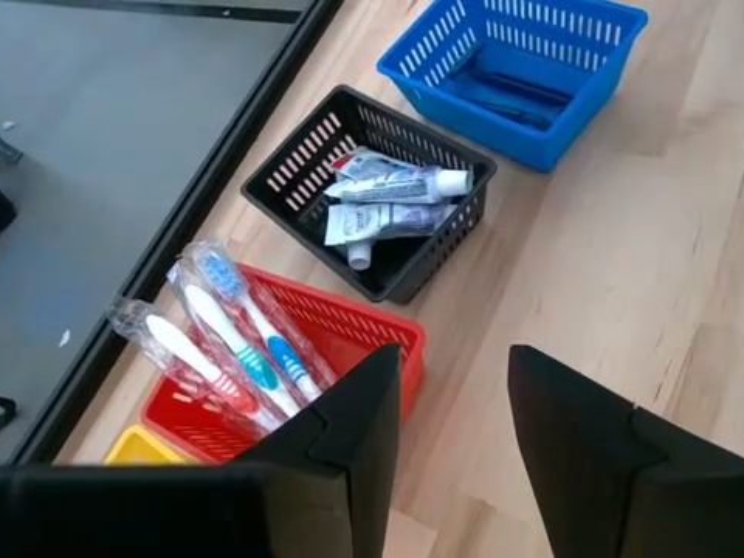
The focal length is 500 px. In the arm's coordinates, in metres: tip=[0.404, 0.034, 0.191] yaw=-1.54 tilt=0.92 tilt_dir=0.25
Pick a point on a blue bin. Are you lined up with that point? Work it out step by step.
Blue bin: at (524, 78)
Going straight down, the gripper lands at: (534, 495)
Gap right in the image ~ 0.033 m
Gap up in the image ~ 0.299 m
Image right, in the arm's axes = (cos(yaw), sin(yaw)) = (cos(-1.54), sin(-1.54)) = (0.031, -1.000)
Image up, in the arm's axes = (-sin(yaw), cos(yaw)) = (1.000, 0.031)
Move = gap right * image right + gap up * image up = 0.033 * (0.031, -1.000) + 0.299 * (1.000, 0.031) = (0.300, -0.024) m
Goal = tip + move = (0.404, 0.034) + (0.300, -0.024) = (0.704, 0.010) m
Length of the move = sqrt(0.300**2 + (-0.024)**2) = 0.301 m
Lined up (within 0.02 m)? 0.301 >= 0.02, so no
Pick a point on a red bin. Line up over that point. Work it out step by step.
Red bin: at (261, 372)
Going straight down, the gripper lands at: (534, 495)
Gap right in the image ~ -0.144 m
Gap up in the image ~ 0.066 m
Image right, in the arm's axes = (cos(yaw), sin(yaw)) = (cos(-1.54), sin(-1.54)) = (0.031, -1.000)
Image up, in the arm's axes = (-sin(yaw), cos(yaw)) = (1.000, 0.031)
Move = gap right * image right + gap up * image up = -0.144 * (0.031, -1.000) + 0.066 * (1.000, 0.031) = (0.062, 0.146) m
Goal = tip + move = (0.404, 0.034) + (0.062, 0.146) = (0.466, 0.180) m
Length of the move = sqrt(0.062**2 + 0.146**2) = 0.159 m
Lined up already (within 0.02 m)? 0.159 >= 0.02, so no
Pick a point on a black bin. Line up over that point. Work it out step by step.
Black bin: at (378, 186)
Going straight down, the gripper lands at: (534, 495)
Gap right in the image ~ -0.075 m
Gap up in the image ~ 0.191 m
Image right, in the arm's axes = (cos(yaw), sin(yaw)) = (cos(-1.54), sin(-1.54)) = (0.031, -1.000)
Image up, in the arm's axes = (-sin(yaw), cos(yaw)) = (1.000, 0.031)
Move = gap right * image right + gap up * image up = -0.075 * (0.031, -1.000) + 0.191 * (1.000, 0.031) = (0.189, 0.081) m
Goal = tip + move = (0.404, 0.034) + (0.189, 0.081) = (0.593, 0.115) m
Length of the move = sqrt(0.189**2 + 0.081**2) = 0.206 m
Lined up already (within 0.02 m)? 0.206 >= 0.02, so no
